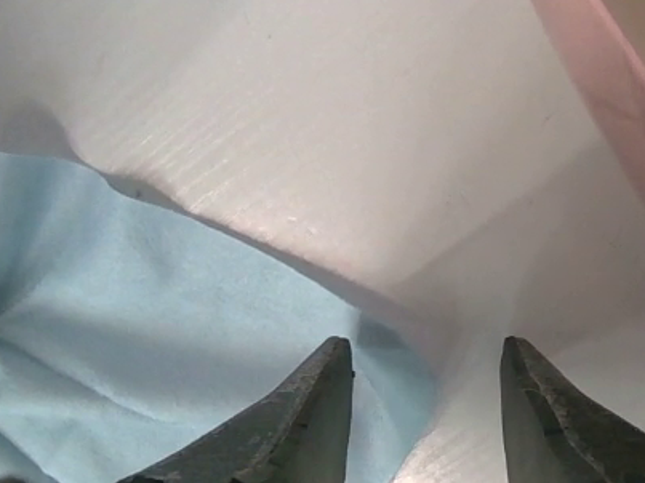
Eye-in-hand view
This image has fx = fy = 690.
The spot at (124, 163) is how far from the camera in cm? Digits only.
16.8
The spot at (599, 123) is how far from the camera in cm? Digits only.
9.2
The spot at (431, 378) is how far from the camera in cm? Digits only.
15.2
The spot at (303, 50) is how far from the camera in cm? Digits only.
15.0
The spot at (628, 335) is how far from the camera in cm? Digits only.
13.7
